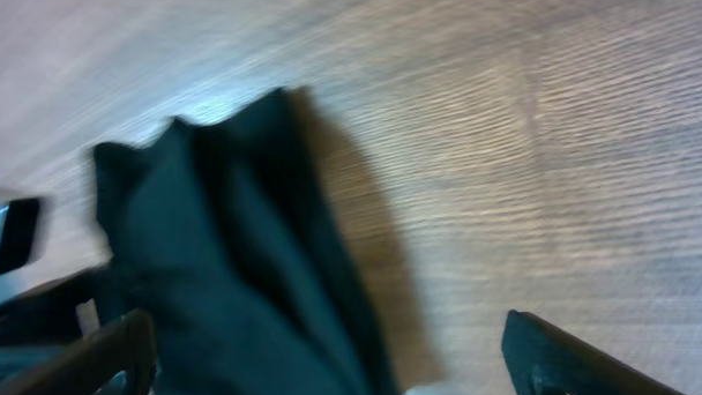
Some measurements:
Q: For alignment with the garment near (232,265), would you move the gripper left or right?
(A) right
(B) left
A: (B) left
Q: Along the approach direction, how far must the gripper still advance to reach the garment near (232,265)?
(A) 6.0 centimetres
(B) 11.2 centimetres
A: (B) 11.2 centimetres
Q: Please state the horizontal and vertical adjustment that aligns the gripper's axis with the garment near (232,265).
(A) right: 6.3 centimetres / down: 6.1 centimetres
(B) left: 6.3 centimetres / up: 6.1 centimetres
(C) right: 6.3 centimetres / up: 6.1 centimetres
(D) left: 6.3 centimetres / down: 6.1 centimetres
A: (D) left: 6.3 centimetres / down: 6.1 centimetres
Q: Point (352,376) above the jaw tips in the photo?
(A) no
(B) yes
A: (A) no
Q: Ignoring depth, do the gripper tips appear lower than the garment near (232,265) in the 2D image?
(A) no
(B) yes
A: (B) yes
